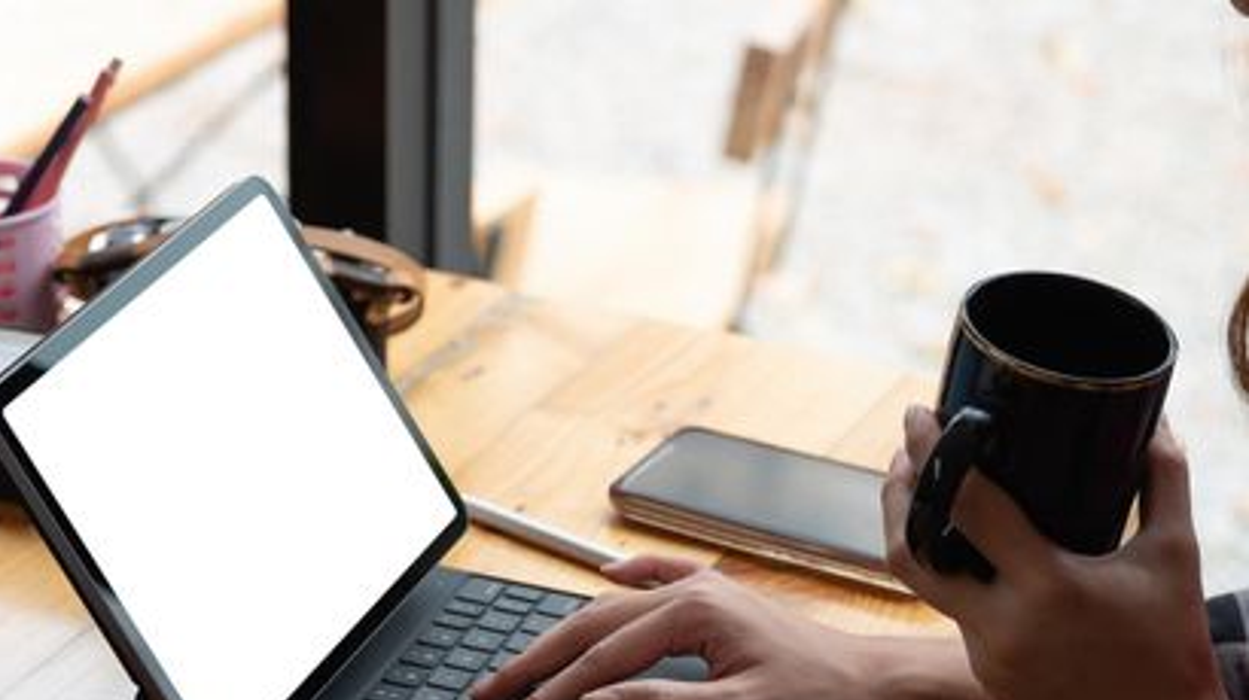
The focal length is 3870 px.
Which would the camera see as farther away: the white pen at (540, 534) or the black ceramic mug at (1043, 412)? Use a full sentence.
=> In this photo, of the white pen at (540, 534) and the black ceramic mug at (1043, 412), the more distant one is the white pen.
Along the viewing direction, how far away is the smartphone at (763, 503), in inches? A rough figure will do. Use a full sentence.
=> Looking through the camera, the smartphone at (763, 503) is about 73 in away.
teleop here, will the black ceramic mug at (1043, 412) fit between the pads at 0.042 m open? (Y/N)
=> N.
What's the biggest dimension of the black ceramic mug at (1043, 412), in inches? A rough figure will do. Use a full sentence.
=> The longest measurement of the black ceramic mug at (1043, 412) is around 5 in.
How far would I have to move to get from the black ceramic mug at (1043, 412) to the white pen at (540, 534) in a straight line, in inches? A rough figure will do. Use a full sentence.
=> The white pen at (540, 534) lies at a distance from the black ceramic mug at (1043, 412) of about 15 in.
